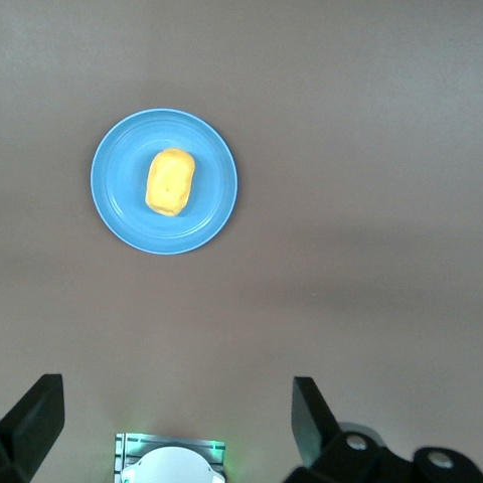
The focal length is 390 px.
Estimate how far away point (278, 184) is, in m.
0.553
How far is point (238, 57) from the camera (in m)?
0.503
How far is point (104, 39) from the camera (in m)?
0.497
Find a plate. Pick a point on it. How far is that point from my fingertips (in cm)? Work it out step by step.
Where the fingertips would meet: pixel (182, 384), depth: about 16.4 cm
Plate: pixel (126, 151), depth: about 53.4 cm
Ahead = object depth - fingertip depth = 53.4 - 16.4 = 37.0 cm
Right of the fingertips: about -10.1 cm
Down from the fingertips: about -18.6 cm
Total distance = sqrt(ahead^2 + right^2 + down^2) = sqrt(37.0^2 + (-10.1)^2 + (-18.6)^2) = 42.6 cm
